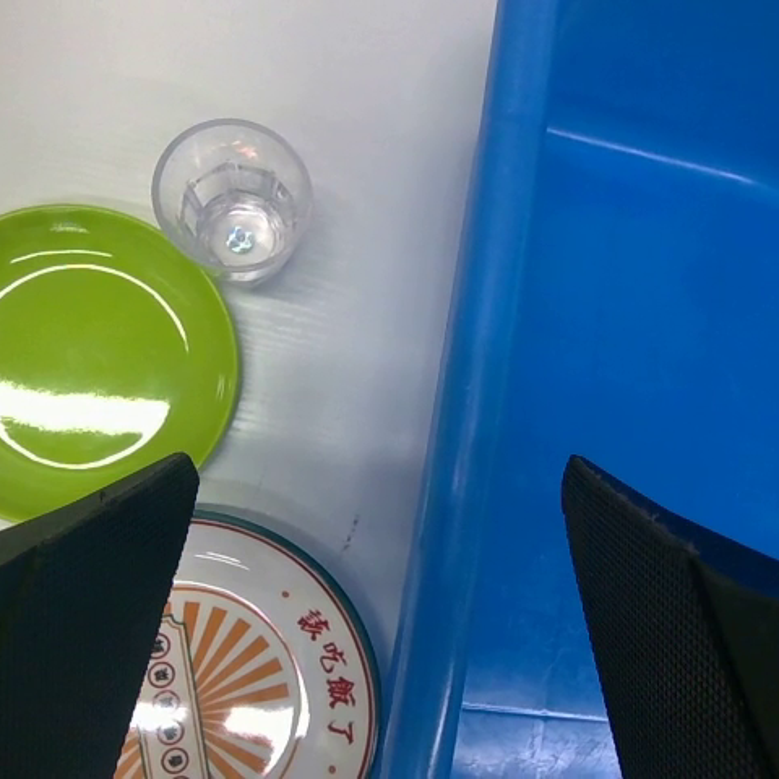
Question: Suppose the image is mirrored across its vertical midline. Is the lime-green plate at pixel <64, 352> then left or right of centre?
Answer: right

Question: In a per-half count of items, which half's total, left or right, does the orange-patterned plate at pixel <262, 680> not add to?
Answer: right

